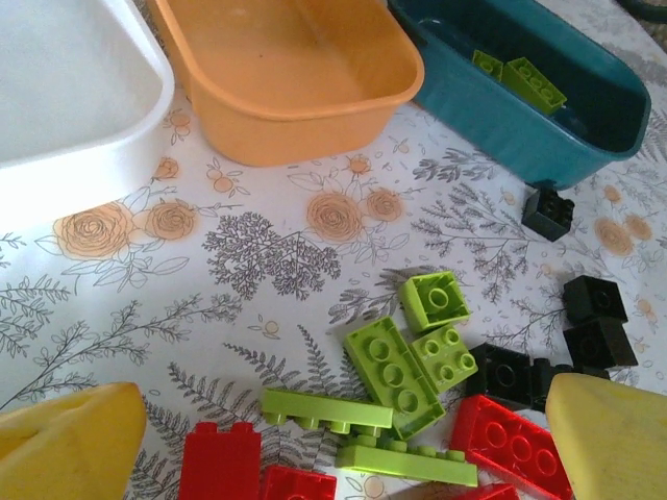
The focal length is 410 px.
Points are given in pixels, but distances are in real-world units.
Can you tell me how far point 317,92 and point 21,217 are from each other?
0.22 meters

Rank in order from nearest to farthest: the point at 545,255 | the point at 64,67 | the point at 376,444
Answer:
the point at 376,444 → the point at 64,67 → the point at 545,255

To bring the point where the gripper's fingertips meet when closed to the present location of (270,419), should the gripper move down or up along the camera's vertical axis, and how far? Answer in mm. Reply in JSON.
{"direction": "down", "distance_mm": 44}

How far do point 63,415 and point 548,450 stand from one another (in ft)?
0.79

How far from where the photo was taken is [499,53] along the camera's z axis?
1.405ft

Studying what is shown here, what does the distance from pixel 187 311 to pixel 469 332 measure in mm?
179

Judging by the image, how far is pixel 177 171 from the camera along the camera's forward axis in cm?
26.4

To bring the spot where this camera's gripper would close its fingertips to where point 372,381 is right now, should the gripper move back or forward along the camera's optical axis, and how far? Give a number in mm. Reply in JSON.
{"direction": "forward", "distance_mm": 127}

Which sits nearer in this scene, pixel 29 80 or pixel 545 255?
pixel 29 80

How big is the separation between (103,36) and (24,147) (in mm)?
103

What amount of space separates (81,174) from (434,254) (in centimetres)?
22.0

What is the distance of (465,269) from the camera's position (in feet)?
0.97

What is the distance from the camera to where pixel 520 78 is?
0.40 metres

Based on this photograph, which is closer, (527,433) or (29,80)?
(527,433)

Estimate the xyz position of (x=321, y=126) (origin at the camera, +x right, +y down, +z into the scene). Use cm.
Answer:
(-1.0, -7.7, 25.2)

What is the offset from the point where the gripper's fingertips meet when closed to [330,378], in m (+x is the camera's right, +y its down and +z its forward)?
(-0.005, 0.038, 0.136)

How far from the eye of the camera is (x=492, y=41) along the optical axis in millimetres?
424

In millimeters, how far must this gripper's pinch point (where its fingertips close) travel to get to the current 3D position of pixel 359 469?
118

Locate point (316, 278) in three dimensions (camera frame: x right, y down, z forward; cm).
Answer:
(-1.3, 1.8, 25.7)

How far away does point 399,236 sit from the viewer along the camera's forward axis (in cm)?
29.1

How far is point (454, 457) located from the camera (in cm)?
20.0

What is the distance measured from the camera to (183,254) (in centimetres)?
23.9

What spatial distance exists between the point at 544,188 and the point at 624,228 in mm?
105

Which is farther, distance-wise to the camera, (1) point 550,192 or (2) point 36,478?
(1) point 550,192

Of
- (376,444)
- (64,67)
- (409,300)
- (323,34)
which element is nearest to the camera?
(376,444)

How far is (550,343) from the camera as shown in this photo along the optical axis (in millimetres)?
285

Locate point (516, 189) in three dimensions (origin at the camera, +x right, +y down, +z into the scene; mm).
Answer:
(156, -54, 353)
